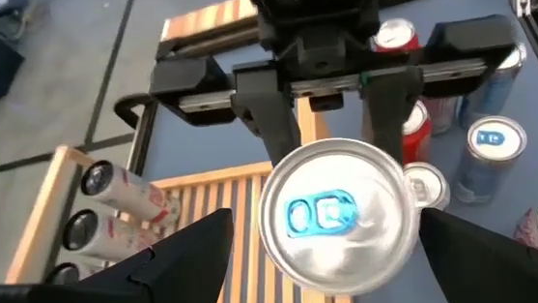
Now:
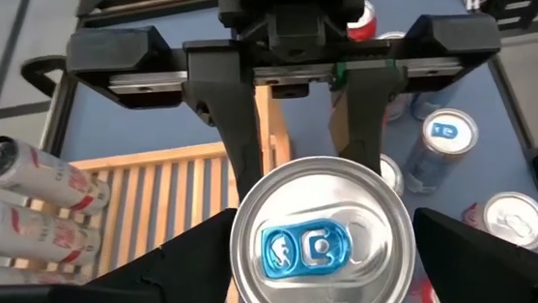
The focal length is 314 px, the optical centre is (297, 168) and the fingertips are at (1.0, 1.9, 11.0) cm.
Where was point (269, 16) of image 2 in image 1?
[298, 38]
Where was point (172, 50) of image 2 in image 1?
[226, 75]
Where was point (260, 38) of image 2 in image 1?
[293, 56]
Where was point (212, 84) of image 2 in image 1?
[255, 95]
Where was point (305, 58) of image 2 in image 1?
[331, 69]
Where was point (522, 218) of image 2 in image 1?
out of view
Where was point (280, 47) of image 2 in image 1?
[308, 61]
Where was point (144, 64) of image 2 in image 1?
[203, 85]
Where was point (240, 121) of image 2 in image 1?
[278, 123]
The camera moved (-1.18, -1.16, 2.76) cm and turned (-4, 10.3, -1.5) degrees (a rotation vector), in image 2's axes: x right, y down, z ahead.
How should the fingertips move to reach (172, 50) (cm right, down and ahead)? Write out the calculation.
Same point in image 1: (226, 75)
Lens distortion: small
Corrected for the turn = (226, 75) rotated by (4, -10.3, 1.5) degrees = (164, 41)
Parallax in y = 41 − 50 = -9 px, too small to triangulate
Depth by eye ≈ 14.2 cm
Right of the camera = (x − centre x) × depth / focal length = (172 − 297) × 14.2 / 314 = -5.7 cm
Down from the camera = (y − centre y) × depth / focal length = (50 − 168) × 14.2 / 314 = -5.3 cm
Offset = (right, down, depth) − fingertips = (-5.7, -5.3, 14.2) − (1.0, 1.9, 11.0) = (-6.7, -7.2, 3.2) cm
Between the fingers? no
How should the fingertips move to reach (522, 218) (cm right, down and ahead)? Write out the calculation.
Same point in image 1: out of view, so can't triangulate
Depth by eye ≈ 28.7 cm
Right of the camera ≈ 20.8 cm
Down from the camera ≈ 4.6 cm
Offset = (right, down, depth) − fingertips = (20.8, 4.6, 28.7) − (1.0, 1.9, 11.0) = (19.8, 2.7, 17.7) cm
Between the fingers? no
